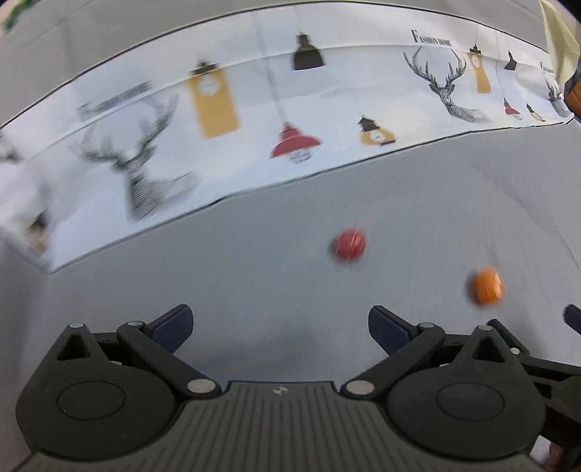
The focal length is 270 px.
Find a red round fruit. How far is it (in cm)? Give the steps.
Pixel: (349, 244)
Edges: (334, 247), (366, 241)
Apparent span = √((366 - 334)² + (247 - 241)²) = 33 px
Actual span ≈ 3.5 cm
Depth = focal length × actual span / apparent span = 270 × 3.5 / 33 = 28.6 cm
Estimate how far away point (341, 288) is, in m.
0.261
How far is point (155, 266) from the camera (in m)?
0.301
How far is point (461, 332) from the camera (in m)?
0.211
